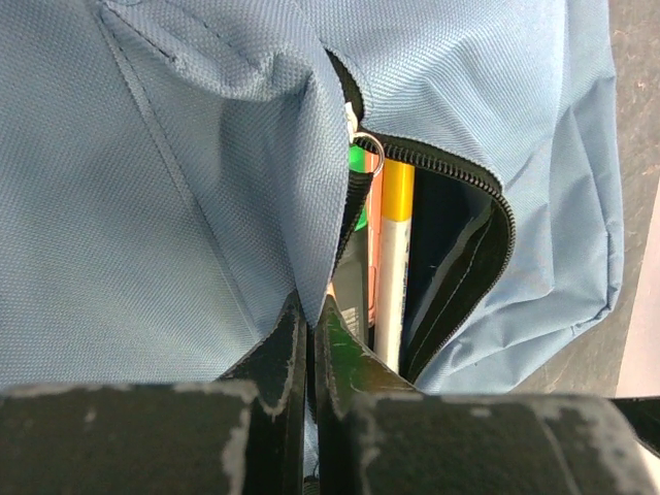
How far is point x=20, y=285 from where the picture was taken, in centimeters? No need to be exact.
Depth: 13 cm.
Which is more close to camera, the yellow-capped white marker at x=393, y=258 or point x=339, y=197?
Point x=339, y=197 is closest.
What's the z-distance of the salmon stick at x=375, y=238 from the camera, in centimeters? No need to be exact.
Close to 17 cm.
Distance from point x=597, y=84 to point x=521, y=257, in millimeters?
About 108 mm apart.
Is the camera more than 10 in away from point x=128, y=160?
no
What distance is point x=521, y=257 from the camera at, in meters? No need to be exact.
It's 0.28 m away.
